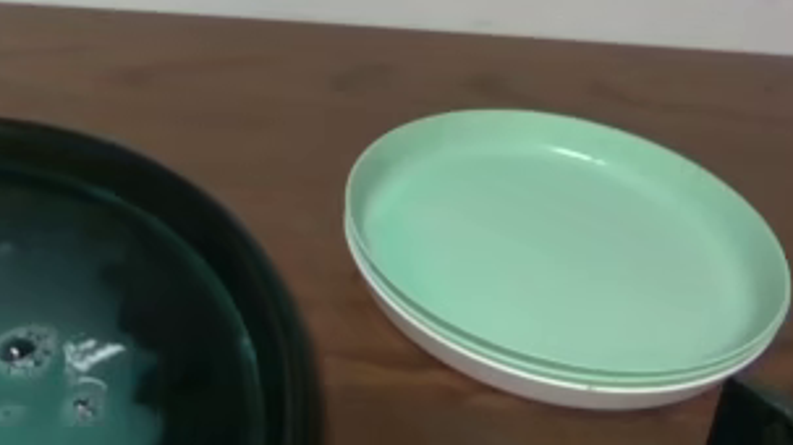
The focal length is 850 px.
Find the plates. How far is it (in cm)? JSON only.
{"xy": [566, 249], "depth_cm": 38.3}
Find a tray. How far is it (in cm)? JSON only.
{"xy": [265, 331], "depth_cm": 32.4}
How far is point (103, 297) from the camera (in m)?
0.352
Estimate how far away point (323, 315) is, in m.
0.353
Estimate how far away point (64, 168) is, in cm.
42.0
